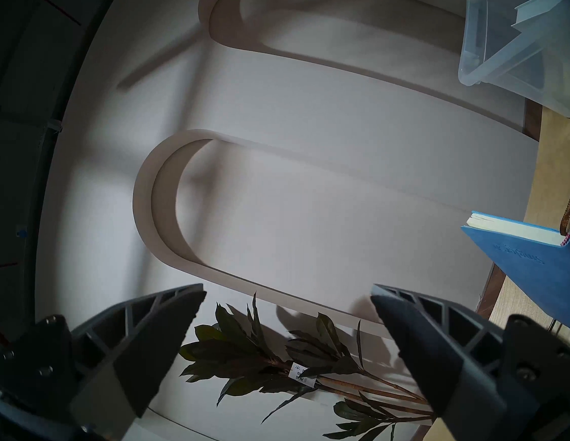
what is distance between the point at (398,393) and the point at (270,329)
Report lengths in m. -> ~0.765 m
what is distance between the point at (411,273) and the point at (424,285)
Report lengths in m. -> ~0.112 m
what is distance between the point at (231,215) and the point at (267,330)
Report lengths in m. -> ~0.699 m
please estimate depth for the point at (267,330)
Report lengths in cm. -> ~130.5 cm
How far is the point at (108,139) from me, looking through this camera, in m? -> ~1.410 m
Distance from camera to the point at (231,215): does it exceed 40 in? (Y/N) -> Y
